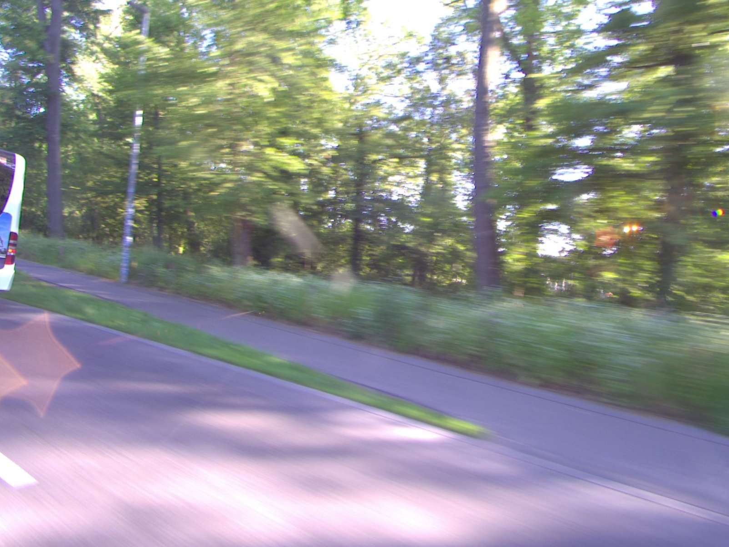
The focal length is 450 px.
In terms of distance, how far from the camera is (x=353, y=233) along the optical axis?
1725 cm

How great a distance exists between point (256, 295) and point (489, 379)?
21.0ft

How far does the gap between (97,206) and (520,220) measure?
37286 mm

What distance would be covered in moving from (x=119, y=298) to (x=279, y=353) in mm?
6770

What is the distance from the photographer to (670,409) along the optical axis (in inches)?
227

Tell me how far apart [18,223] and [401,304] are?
6.82 m

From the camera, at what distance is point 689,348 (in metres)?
6.05

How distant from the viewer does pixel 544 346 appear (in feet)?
23.3

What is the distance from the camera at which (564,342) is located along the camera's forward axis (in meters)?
6.57

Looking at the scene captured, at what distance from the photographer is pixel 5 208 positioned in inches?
316

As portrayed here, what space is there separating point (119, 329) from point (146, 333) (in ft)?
2.48

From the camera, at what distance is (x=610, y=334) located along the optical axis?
6.64 meters

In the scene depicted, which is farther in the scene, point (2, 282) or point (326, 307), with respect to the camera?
point (326, 307)

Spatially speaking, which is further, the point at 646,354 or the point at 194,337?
the point at 194,337

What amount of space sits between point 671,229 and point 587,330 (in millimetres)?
4029

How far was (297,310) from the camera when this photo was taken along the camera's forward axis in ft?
34.9

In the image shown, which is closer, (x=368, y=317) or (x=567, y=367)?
(x=567, y=367)

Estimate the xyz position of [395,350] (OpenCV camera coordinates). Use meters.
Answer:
(0.60, 1.42, 8.53)

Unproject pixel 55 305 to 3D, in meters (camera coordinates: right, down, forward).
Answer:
(-6.55, 0.65, 10.05)

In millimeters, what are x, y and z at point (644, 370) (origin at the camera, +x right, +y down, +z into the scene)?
(3849, 1280, 5887)

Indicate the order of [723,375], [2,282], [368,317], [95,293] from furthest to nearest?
[95,293], [368,317], [2,282], [723,375]

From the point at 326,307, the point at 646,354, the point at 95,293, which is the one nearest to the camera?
the point at 646,354

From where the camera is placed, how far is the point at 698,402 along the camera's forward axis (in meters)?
5.54
